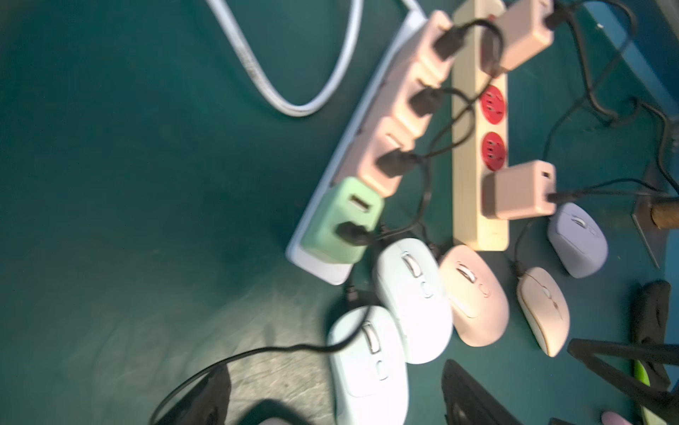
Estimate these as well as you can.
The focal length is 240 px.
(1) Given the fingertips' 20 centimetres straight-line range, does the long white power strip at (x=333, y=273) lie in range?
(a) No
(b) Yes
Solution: (b) Yes
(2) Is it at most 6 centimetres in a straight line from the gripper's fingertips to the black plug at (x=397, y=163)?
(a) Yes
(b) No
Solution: (b) No
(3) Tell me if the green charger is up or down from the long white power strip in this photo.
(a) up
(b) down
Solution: (a) up
